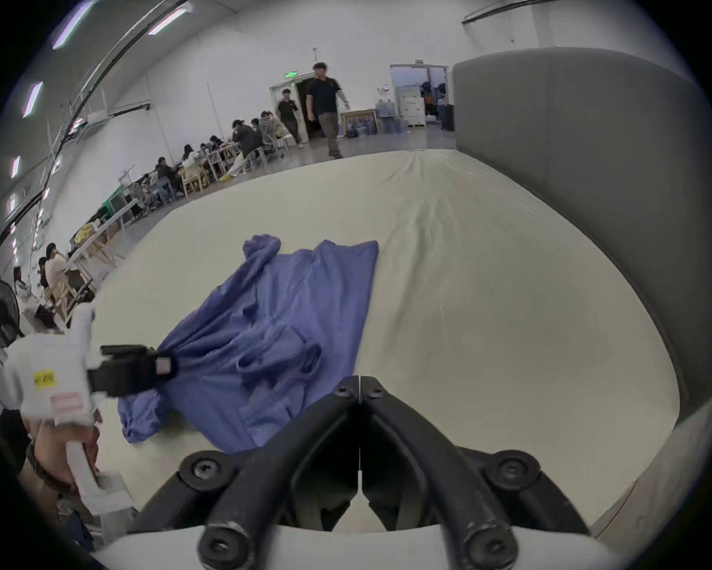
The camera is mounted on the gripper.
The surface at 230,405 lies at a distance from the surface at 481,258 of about 19 inches.
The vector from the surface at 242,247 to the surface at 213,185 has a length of 203 inches.
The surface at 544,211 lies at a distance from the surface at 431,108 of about 297 inches.
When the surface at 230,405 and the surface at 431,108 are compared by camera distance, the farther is the surface at 431,108.
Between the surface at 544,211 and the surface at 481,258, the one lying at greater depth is the surface at 544,211.
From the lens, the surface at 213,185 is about 163 inches away.
